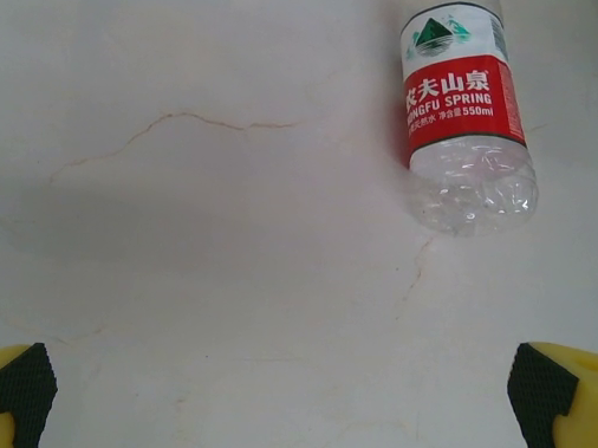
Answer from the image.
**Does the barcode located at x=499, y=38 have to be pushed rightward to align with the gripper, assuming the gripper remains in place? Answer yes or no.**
No

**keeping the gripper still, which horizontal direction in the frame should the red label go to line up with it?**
left

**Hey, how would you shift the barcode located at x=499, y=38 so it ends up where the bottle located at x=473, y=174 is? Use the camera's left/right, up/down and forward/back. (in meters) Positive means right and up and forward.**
[-0.031, -0.082, -0.035]

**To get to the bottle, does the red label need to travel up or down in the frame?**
down

